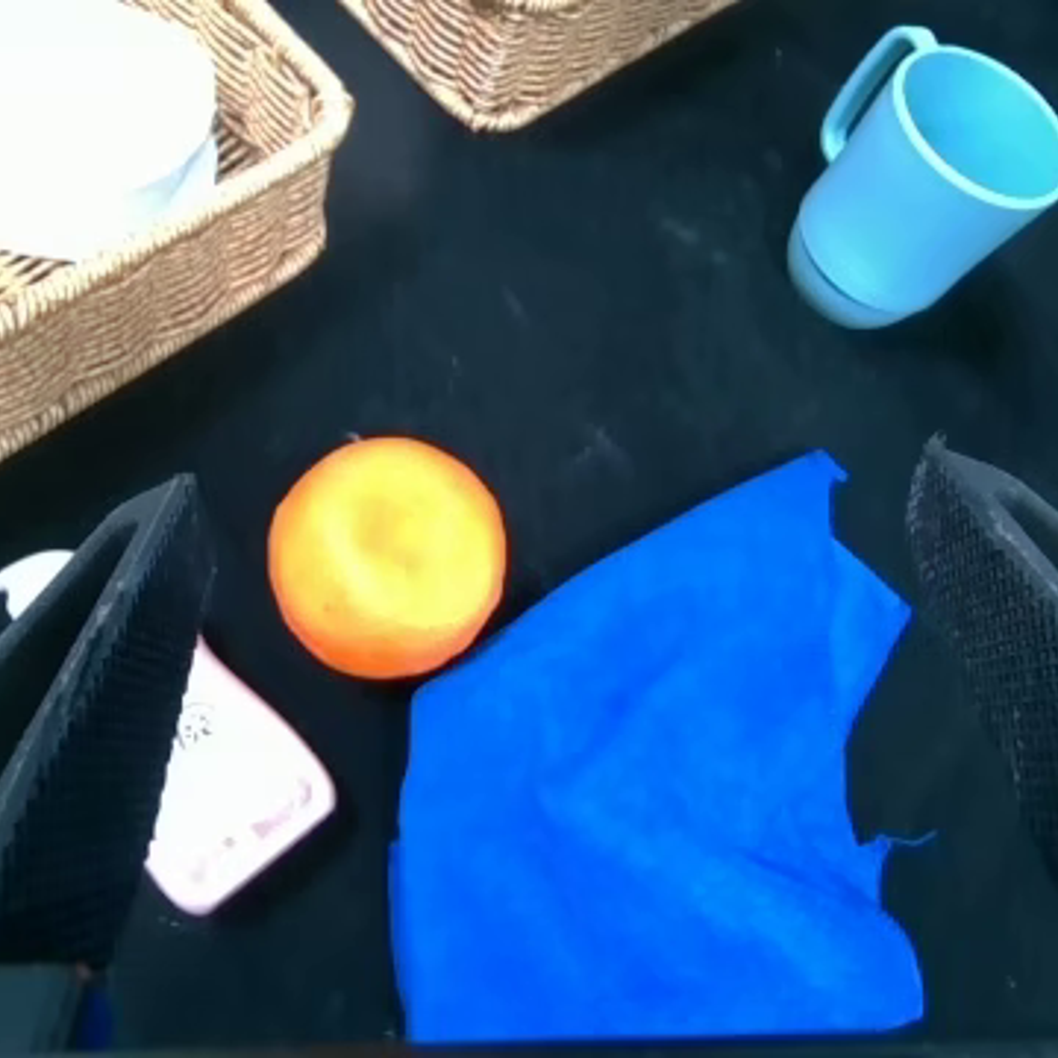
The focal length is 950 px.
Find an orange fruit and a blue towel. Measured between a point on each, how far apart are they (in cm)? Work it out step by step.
Orange fruit: pixel (392, 556), depth ≈ 27.7 cm
Blue towel: pixel (662, 765), depth ≈ 28.8 cm
Difference in the image plane ≈ 10.3 cm
Depth difference = 28.8 - 27.7 = 1.1 cm
Total distance = √(difference in the image plane² + depth difference²) = √(10.3² + 1.1²) = 10.4 cm
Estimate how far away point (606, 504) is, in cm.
36.0
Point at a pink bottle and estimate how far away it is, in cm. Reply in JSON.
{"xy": [230, 809], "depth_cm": 25.8}
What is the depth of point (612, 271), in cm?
40.8
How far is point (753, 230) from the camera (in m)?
0.439
